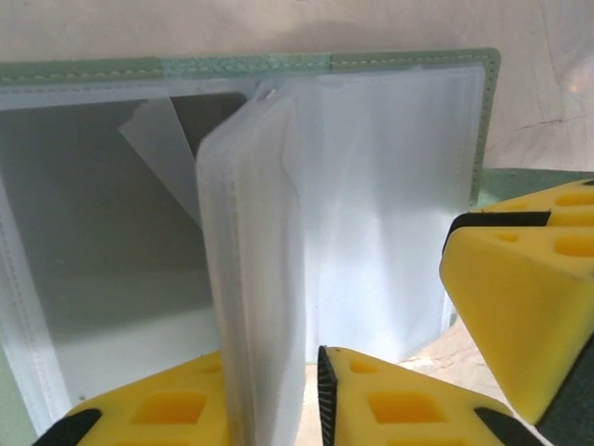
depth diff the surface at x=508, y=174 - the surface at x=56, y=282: 1.8 in
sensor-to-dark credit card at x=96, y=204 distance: 3.9 in
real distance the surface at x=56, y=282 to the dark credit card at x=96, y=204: 0.9 in
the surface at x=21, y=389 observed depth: 4.2 in
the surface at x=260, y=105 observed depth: 3.9 in
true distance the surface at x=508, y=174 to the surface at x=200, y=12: 4.6 in
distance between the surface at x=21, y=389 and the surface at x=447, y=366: 6.6 in
